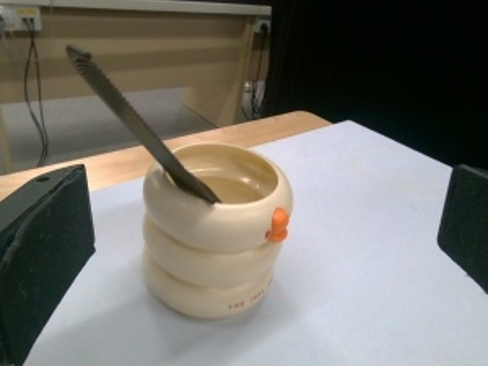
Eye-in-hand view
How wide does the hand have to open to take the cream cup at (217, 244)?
Somewhere near 0.097 metres.
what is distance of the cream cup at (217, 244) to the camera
I'd say 0.213 metres.
